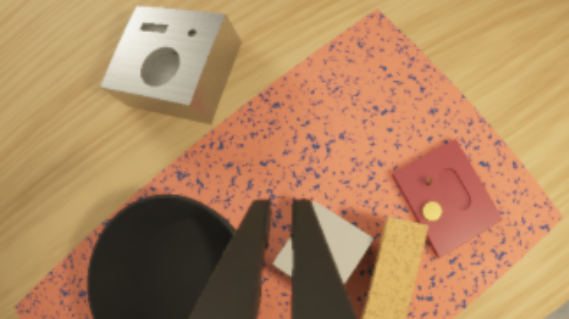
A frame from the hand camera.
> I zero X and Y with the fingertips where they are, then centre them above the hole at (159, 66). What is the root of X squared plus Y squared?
about 23.4 cm
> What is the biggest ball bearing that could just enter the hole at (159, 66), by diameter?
about 4.5 cm
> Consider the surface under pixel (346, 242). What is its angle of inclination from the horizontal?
about 0°
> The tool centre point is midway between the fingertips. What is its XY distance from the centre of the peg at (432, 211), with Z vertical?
about 9.5 cm
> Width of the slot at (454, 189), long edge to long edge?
about 1.9 cm
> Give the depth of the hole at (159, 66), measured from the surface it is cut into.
about 1.7 cm
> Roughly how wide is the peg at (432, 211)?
about 1.7 cm
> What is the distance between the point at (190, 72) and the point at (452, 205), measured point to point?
about 27.6 cm
